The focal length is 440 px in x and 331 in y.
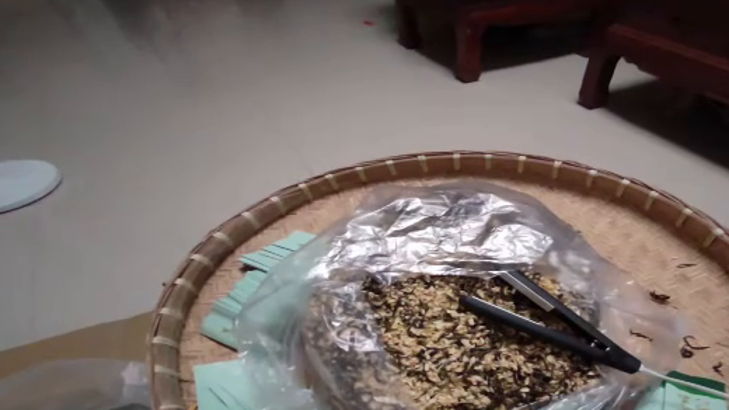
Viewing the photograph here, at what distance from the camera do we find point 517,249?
0.358 metres

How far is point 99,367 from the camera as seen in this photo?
1.524ft

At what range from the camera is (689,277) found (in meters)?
0.489

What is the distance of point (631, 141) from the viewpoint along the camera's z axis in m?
1.696

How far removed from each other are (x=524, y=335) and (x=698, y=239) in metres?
0.337

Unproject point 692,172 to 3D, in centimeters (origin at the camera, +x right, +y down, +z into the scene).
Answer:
(117.6, -16.5, 147.8)

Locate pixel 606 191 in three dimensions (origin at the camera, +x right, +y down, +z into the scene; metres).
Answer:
(0.362, -0.030, 0.627)

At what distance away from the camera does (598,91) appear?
66.39 inches

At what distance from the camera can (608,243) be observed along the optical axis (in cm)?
57.4

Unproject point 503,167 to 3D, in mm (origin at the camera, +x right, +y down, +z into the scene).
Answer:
(224, -78, 706)

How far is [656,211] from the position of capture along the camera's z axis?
0.566m

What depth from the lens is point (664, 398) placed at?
328 millimetres

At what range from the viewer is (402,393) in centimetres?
32.5
